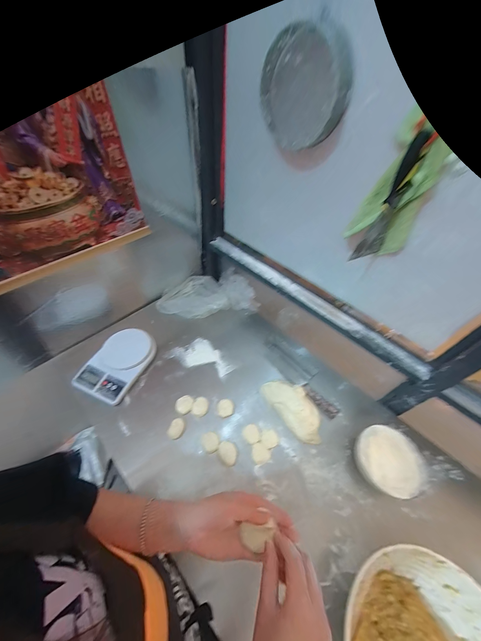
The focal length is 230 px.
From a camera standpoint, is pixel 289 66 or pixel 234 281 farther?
pixel 234 281

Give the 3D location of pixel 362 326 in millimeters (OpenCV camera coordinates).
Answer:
(328, 17, 620)

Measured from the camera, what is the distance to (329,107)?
15.19 inches

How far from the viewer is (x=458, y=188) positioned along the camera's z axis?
36.7 centimetres

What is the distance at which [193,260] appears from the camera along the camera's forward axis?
895mm

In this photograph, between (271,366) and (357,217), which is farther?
(271,366)

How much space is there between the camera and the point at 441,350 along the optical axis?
0.51m

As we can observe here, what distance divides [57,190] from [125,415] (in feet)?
1.72

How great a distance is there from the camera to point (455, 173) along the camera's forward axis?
356 millimetres

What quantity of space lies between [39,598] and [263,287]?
78.3cm

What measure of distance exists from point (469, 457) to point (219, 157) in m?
1.11

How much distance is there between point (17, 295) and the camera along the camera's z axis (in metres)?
0.53

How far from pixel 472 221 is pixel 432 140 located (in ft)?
0.49

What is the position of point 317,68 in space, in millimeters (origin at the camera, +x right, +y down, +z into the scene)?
(129, -424, 387)

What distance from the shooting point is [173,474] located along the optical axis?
52.5 centimetres

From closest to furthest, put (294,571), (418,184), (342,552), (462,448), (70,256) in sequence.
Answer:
(294,571) → (418,184) → (342,552) → (70,256) → (462,448)

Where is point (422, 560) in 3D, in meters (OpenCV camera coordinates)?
(0.317, 0.419, 0.402)

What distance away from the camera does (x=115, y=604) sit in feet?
0.72

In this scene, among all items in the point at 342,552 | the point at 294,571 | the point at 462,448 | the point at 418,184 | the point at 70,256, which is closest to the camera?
the point at 294,571

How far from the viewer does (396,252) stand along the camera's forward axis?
47.3 centimetres

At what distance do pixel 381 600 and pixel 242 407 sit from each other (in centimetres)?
40.4

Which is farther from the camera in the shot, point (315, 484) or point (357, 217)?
point (315, 484)

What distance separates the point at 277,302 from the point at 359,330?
0.986 ft
